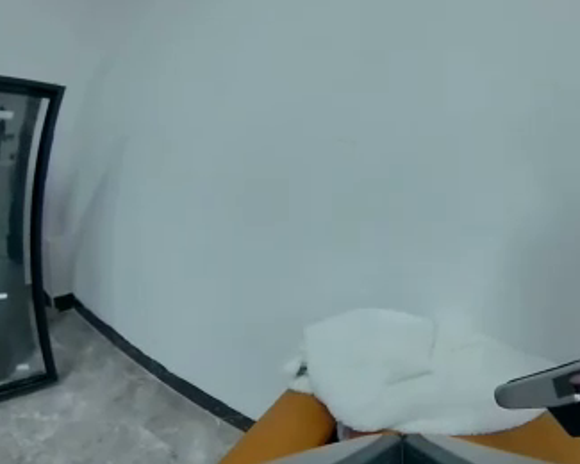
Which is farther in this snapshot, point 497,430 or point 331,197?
point 331,197

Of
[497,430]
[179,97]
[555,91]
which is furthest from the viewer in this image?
[179,97]

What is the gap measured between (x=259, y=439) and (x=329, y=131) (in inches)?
25.57

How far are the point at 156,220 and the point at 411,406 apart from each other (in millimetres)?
992

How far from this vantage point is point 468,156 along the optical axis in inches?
19.51

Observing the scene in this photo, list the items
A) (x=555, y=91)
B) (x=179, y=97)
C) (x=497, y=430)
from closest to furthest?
(x=497, y=430)
(x=555, y=91)
(x=179, y=97)

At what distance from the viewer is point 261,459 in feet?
0.988

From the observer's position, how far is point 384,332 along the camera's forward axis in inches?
18.75

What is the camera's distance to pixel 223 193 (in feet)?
2.753

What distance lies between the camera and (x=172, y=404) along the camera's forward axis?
3.248 ft

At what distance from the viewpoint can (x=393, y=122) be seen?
584mm

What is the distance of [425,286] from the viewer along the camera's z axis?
1.766ft

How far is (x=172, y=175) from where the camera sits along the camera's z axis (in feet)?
3.145

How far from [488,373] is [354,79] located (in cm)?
72.4

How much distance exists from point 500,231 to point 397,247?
9.19 inches

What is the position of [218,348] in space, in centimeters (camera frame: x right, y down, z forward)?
(-25.9, 37.7, 89.3)

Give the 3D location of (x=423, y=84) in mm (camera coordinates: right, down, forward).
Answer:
(269, -349, 550)

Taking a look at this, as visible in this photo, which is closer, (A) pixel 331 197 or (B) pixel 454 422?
(B) pixel 454 422

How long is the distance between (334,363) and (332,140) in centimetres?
50.4

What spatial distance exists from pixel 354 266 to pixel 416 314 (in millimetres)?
189

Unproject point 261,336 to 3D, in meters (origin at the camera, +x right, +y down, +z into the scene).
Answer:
(-0.097, 0.303, 0.792)

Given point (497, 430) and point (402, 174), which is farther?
point (402, 174)

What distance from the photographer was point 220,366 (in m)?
0.898
